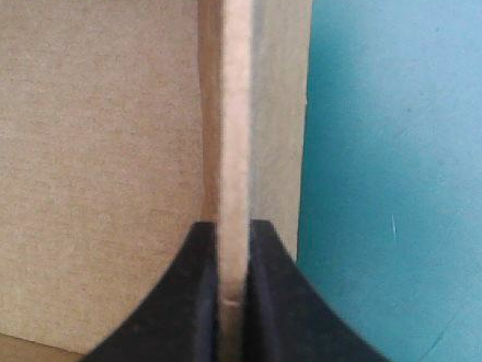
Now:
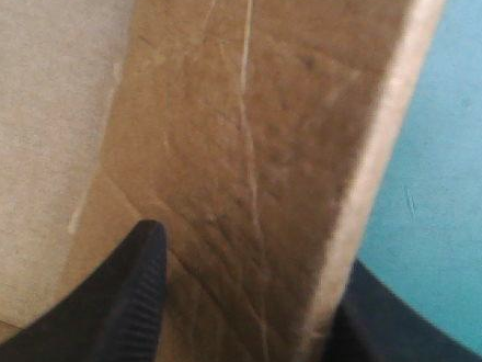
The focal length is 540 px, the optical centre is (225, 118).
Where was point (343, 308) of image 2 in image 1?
on the gripper
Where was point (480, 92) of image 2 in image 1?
[454, 154]
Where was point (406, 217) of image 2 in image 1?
[391, 237]
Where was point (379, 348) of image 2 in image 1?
on the gripper
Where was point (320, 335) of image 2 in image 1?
on the gripper
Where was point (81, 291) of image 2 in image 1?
on the gripper
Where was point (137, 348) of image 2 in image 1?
on the gripper
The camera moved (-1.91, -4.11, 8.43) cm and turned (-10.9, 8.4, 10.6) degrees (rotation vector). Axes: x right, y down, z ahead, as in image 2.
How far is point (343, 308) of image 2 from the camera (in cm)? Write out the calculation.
Match in image 1: it moves with the camera, so can't triangulate
Depth by eye: about 8.5 cm
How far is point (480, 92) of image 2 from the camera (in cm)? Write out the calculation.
Match in image 1: (454, 154)
Lens distortion: small
With the camera's turn undone = (454, 154) rotated by (10.9, -8.4, -10.6) degrees = (361, 18)
Parallax in x = 361 - 480 = -119 px
Pixels from centre = 361 - 225 = 136 px
Depth = (focal length * move right - pixels from centre * move ahead) / parallax = (540 * (-1.91) - 136 * 8.43) / (-119) = (-1031.4 - 1146.48) / (-119) = -2177.88 / (-119) = 18.3 cm
